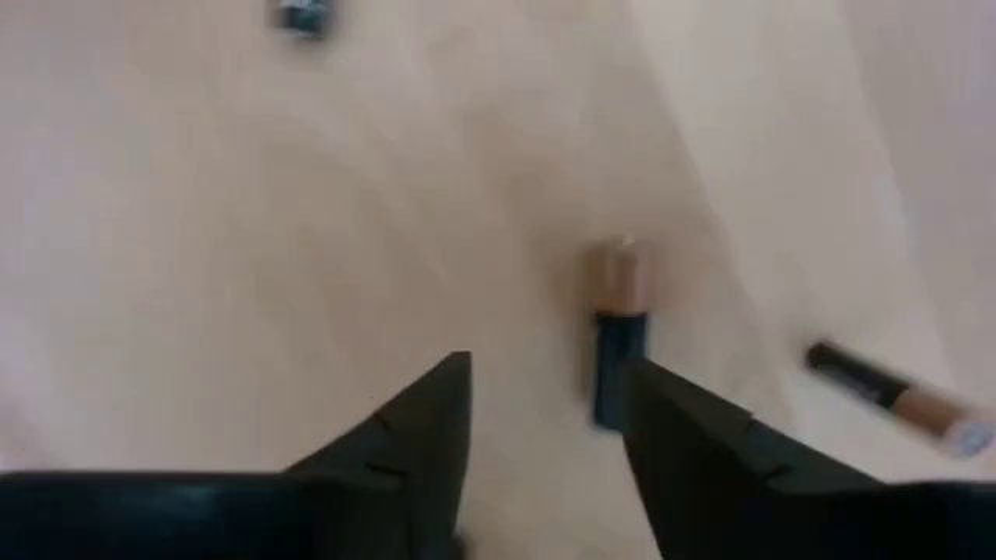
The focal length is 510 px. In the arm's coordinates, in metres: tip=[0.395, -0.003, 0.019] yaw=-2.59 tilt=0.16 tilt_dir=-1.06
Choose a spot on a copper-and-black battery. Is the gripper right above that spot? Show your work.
Copper-and-black battery: at (613, 330)
Where the gripper would land: (542, 342)
Gap right in the picture ≈ 0.017 m
Gap up in the picture ≈ 0.003 m
Picture right, in the arm's axes = (cos(yaw), sin(yaw)) = (cos(-2.59), sin(-2.59)) = (-0.852, -0.524)
Picture up, in the arm's axes = (-sin(yaw), cos(yaw)) = (0.524, -0.852)
Move = gap right · picture right + gap up · picture up = 0.017 · (-0.852, -0.524) + 0.003 · (0.524, -0.852) = (-0.013, -0.011) m
Goal = tip + move = (0.395, -0.003) + (-0.013, -0.011) = (0.382, -0.014) m
Distance to move = √((-0.013)² + (-0.011)²) = 0.017 m
Lined up (within 0.02 m)? 0.017 < 0.02, so yes
